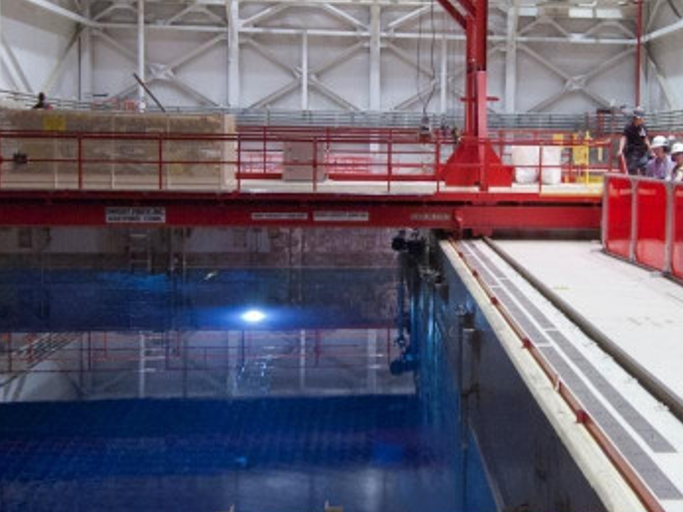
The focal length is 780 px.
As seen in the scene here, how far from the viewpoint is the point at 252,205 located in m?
12.4

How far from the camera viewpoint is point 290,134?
14.7 m

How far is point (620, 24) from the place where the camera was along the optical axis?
92.7ft

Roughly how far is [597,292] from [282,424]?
3762 mm

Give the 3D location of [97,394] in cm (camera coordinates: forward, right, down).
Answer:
(1003, -317, 179)

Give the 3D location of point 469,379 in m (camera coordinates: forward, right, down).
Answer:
(8.78, 1.39, 1.34)

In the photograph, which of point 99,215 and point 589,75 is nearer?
point 99,215

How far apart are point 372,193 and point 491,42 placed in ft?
56.9

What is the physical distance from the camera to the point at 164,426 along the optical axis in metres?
8.88

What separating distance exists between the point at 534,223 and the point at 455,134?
8.78 ft

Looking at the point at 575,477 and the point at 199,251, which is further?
the point at 199,251

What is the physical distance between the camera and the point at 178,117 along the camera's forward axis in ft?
42.0

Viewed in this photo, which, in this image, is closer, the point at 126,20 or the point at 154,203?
the point at 154,203

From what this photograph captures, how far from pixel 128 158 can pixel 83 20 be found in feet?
49.2

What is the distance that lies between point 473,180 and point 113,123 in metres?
6.35

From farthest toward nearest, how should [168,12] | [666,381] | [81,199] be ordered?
[168,12] → [81,199] → [666,381]

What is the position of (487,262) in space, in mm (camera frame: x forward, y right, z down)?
(10595, 1931, 81)

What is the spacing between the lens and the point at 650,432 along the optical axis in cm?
454

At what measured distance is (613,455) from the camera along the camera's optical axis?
4132mm

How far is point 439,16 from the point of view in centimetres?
2706

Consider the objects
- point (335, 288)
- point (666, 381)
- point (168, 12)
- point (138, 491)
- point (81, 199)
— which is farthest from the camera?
point (168, 12)

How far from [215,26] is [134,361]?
18.1 m

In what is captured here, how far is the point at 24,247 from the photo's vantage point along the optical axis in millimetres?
19089
